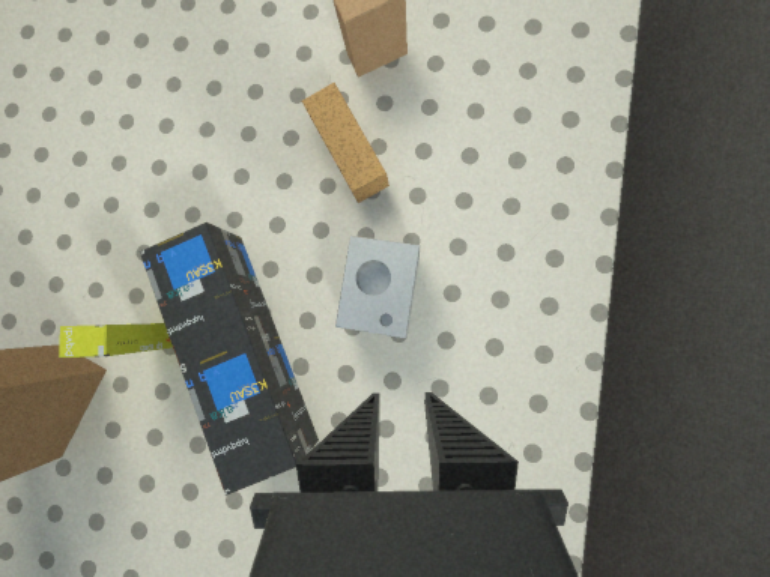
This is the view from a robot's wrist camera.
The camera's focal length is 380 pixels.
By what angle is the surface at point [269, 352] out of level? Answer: 90 degrees.
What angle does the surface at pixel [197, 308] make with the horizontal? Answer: 0 degrees.
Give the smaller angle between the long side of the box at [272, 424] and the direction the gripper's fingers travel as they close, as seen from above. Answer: 69 degrees.
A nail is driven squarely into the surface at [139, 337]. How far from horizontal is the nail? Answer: 0 degrees.
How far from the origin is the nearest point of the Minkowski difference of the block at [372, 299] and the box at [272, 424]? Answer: 53 millimeters.
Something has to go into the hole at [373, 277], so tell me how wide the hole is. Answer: 23 millimeters.
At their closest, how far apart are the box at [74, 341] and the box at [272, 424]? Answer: 14 millimeters.
